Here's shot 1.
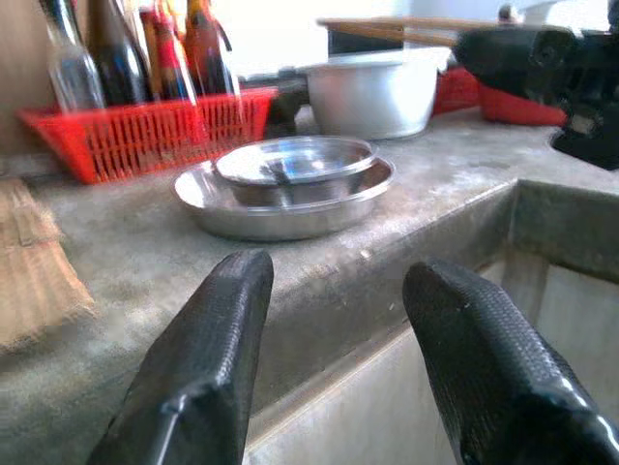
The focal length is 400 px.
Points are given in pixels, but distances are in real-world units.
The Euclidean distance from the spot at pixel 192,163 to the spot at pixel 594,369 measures 52.7 cm.
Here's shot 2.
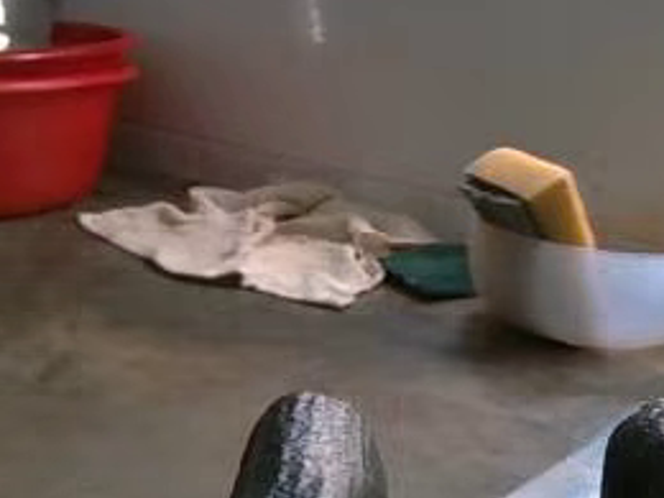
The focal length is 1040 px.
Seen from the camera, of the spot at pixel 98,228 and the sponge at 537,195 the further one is the spot at pixel 98,228.
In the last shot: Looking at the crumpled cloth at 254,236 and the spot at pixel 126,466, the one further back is the crumpled cloth at 254,236.
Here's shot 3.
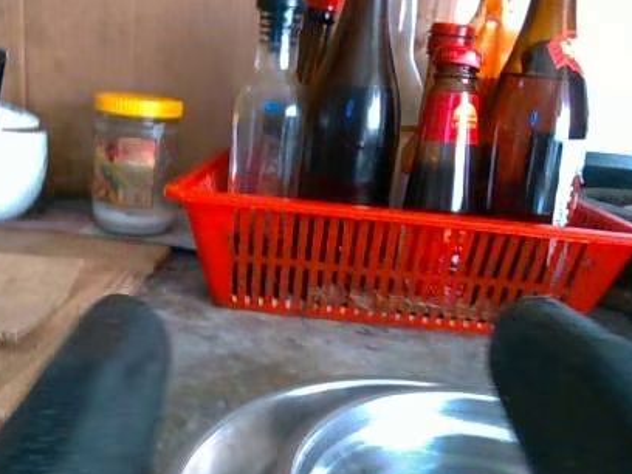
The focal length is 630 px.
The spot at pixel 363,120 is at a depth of 41.9 cm.
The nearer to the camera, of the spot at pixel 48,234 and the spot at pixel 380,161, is the spot at pixel 380,161.
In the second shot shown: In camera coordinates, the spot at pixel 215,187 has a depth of 80.2 cm.
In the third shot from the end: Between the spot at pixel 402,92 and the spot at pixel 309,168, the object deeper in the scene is the spot at pixel 402,92.
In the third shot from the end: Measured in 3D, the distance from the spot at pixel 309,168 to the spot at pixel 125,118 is 22.4 cm.
